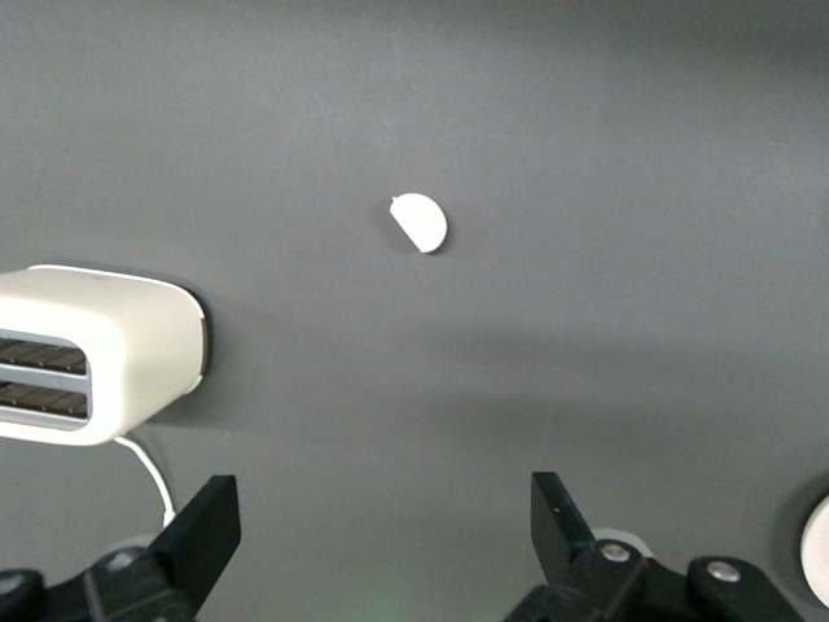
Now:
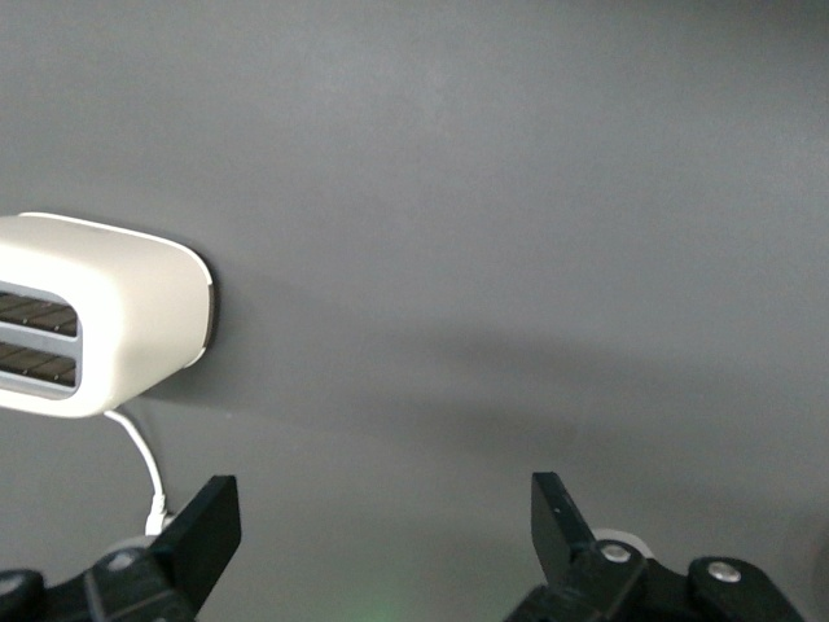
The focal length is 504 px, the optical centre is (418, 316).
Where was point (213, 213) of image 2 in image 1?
[200, 253]
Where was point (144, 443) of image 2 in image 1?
[153, 465]
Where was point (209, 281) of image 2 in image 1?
[201, 315]
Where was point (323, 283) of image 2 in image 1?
[303, 309]
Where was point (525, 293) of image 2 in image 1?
[484, 306]
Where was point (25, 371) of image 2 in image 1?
[42, 407]
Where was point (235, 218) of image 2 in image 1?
[220, 257]
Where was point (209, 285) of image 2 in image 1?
[201, 319]
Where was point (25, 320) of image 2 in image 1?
[40, 363]
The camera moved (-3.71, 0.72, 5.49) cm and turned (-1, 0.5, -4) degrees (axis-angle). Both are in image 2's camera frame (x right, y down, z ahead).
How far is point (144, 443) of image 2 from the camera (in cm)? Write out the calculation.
Same point in image 1: (153, 465)
Lens distortion: small
Without the rotation = (153, 465) rotated by (1, -0.5, 4) degrees = (139, 437)
Shift in y = 437 - 443 = -6 px, too small to triangulate
Depth ≈ 56.7 cm
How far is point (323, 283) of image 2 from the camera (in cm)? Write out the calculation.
Same point in image 1: (303, 309)
Lens distortion: small
Without the rotation = (303, 309) rotated by (1, -0.5, 4) degrees = (299, 292)
Shift in x = 299 - 323 = -24 px
Pixels from centre = 299 - 418 = -119 px
Depth = (focal length × move right - pixels from centre × move ahead) / shift = (504 × (-3.71) - (-119) × 5.49) / (-24) = (-1869.84 - (-653.31)) / (-24) = -1216.53 / (-24) = 50.7 cm
